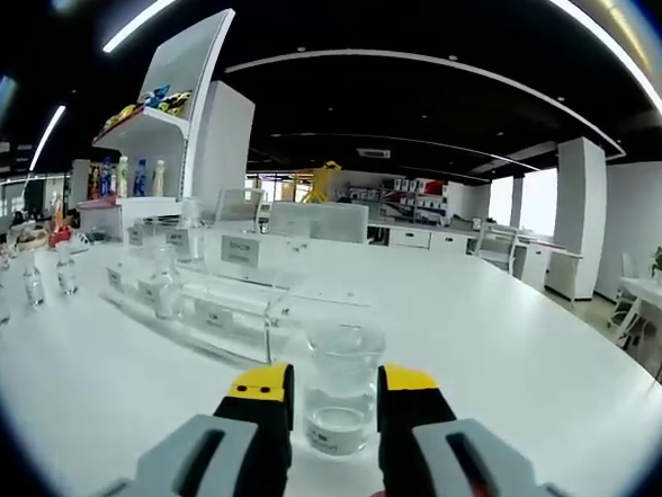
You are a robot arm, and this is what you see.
Operator: Is it more than 0.35 m from the camera to the spot at [154, 363]? (yes/no)
Robot: no
Operator: How distant is the spot at [247, 212] from the spot at [537, 196]? A rough figure will do. Answer in a sentence.
Robot: The distance of the spot at [537, 196] from the spot at [247, 212] is about 5.1 m.
Operator: What is the true 3D distance from the spot at [441, 324] to the spot at [347, 183]? A rough figure will do. Answer in a sentence.
Robot: From the spot at [441, 324] to the spot at [347, 183] it is 5.4 m.
Operator: Depth estimate for the spot at [537, 196], please. A rough figure will do. Answer in a sentence.
Robot: From where the picture was taken, the spot at [537, 196] is about 3.3 m away.
